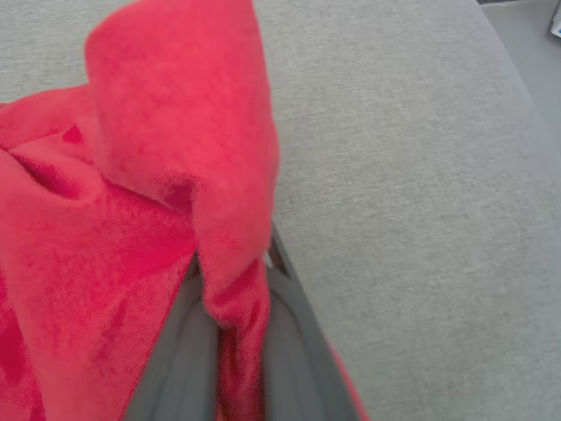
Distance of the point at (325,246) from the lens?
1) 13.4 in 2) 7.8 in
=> 2
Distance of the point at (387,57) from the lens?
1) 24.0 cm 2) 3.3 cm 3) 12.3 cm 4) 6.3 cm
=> 1
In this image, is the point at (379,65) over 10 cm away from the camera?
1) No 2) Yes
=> 2
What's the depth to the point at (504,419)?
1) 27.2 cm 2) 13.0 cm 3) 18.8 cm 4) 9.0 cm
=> 3
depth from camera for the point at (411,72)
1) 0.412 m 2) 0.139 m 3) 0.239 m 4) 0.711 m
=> 3
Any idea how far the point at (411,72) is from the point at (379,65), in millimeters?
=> 21 mm
